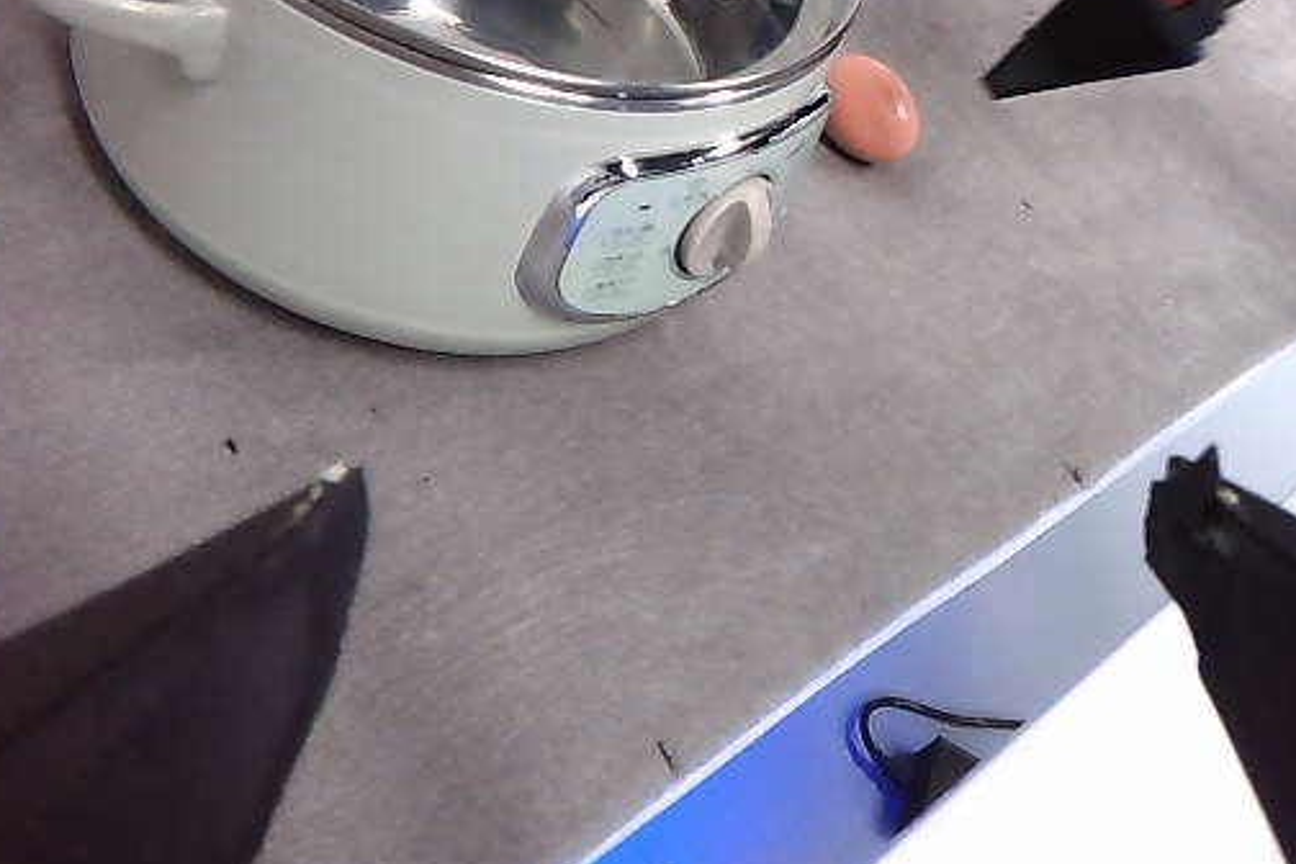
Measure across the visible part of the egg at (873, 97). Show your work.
True size ~ 5.1 cm
Edge pixels: (873, 57), (873, 160)
Apparent size = 160 - 57 = 103 px
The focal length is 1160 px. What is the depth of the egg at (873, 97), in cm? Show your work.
Depth = focal length * true size / apparent size = 1160 * 5.1 / 103 = 57.4 cm
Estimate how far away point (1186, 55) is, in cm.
46.3
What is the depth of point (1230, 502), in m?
0.118
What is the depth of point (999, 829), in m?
0.375
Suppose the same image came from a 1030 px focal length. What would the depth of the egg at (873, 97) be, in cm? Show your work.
Depth = focal length * true size / apparent size = 1030 * 5.1 / 103 = 51.0 cm
